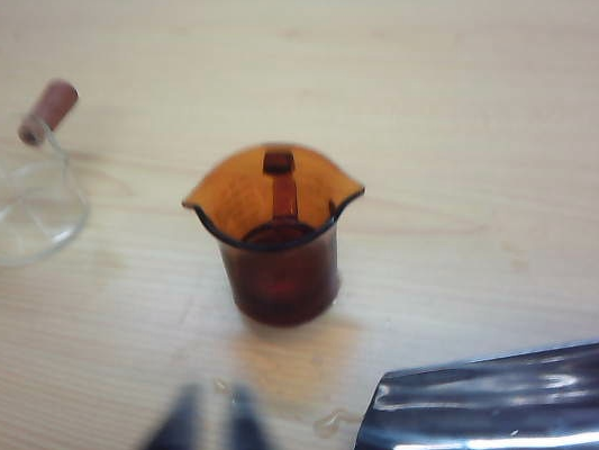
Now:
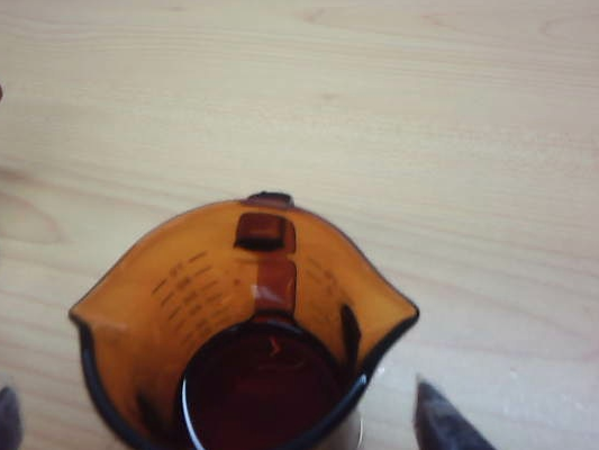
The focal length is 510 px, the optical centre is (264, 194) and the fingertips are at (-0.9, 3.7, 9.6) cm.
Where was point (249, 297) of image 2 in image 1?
[269, 205]
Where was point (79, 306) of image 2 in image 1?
[191, 198]
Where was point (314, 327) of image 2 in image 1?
[308, 220]
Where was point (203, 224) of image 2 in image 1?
[246, 158]
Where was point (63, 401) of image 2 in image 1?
[157, 281]
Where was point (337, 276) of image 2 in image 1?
[322, 180]
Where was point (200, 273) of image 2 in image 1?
[244, 189]
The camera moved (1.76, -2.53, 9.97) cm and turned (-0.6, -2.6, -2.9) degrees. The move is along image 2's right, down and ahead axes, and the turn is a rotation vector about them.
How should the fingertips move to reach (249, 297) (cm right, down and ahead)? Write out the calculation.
Match in image 1: (269, 205)
Lens distortion: small
With the camera's turn undone = (269, 205) rotated by (0.6, 2.6, 2.9) degrees = (292, 200)
Disparity in y = 200 - 297 = -97 px
Pixels from centre = 200 - 194 = 6 px
Depth = (focal length * move down - pixels from centre * move ahead) / disparity = (510 * (-2.53) - 6 * 9.97) / (-97) = (-1290.3 - 59.82) / (-97) = -1350.12 / (-97) = 13.9 cm
Right of the camera = (x - centre x) * depth / focal length = (249 - 264) * 13.9 / 510 = -0.4 cm
Down from the camera = (y - centre y) * depth / focal length = (297 - 194) * 13.9 / 510 = 2.8 cm
From the fingertips = (right, down, depth) - fingertips = (-0.4, 2.8, 13.9) - (-0.9, 3.7, 9.6) = (0.5, -0.9, 4.3) cm
Is that point where the fingertips would close? no
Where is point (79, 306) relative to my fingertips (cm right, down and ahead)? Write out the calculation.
Match in image 1: (191, 198)
Lens distortion: small
With the camera's turn undone = (191, 198) rotated by (0.6, 2.6, 2.9) degrees = (214, 190)
Disparity in x = 214 - 79 = 135 px
Pixels from centre = 214 - 264 = -50 px
Depth = (focal length * move right - pixels from centre * move ahead) / disparity = (510 * 1.76 - (-50) * 9.97) / 135 = (897.6 - (-498.5)) / 135 = 1396.1 / 135 = 10.3 cm
Right of the camera = (x - centre x) * depth / focal length = (79 - 264) * 10.3 / 510 = -3.7 cm
Down from the camera = (y - centre y) * depth / focal length = (306 - 194) * 10.3 / 510 = 2.3 cm
From the fingertips = (right, down, depth) - fingertips = (-3.7, 2.3, 10.3) - (-0.9, 3.7, 9.6) = (-2.8, -1.4, 0.7) cm
Is that point where the fingertips would close? maybe
